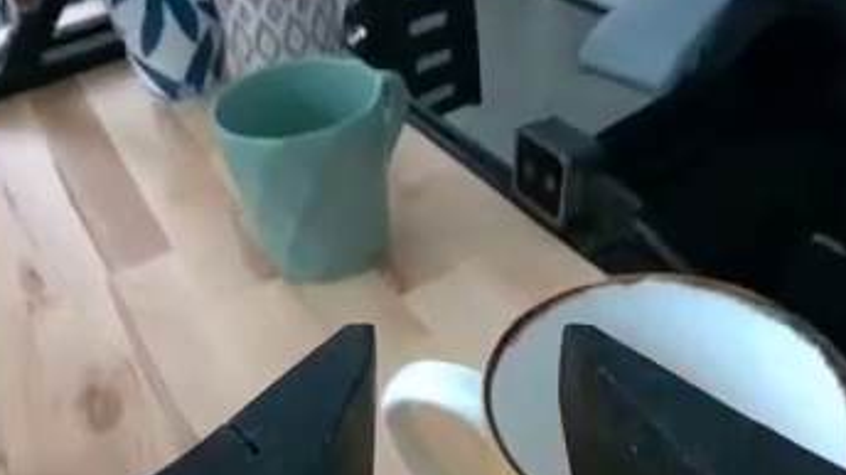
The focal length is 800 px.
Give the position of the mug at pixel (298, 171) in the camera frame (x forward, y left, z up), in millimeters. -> [383, 51, 25]
